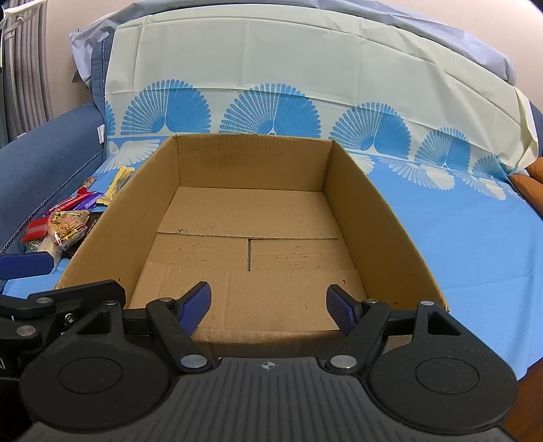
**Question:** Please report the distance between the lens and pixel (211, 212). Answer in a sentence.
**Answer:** The camera sees pixel (211, 212) at a depth of 38.6 centimetres.

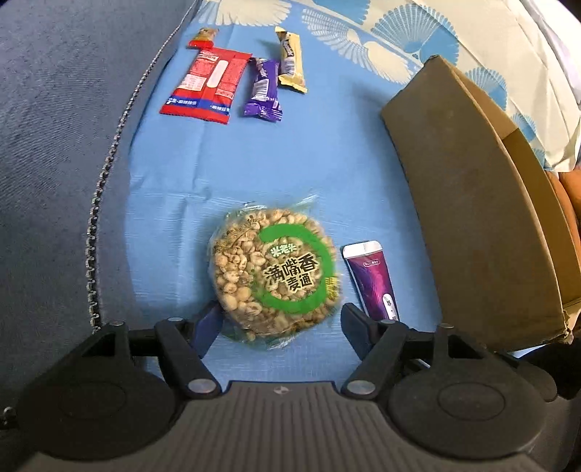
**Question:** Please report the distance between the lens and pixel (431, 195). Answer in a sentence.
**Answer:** The camera sees pixel (431, 195) at a depth of 26.2 centimetres.

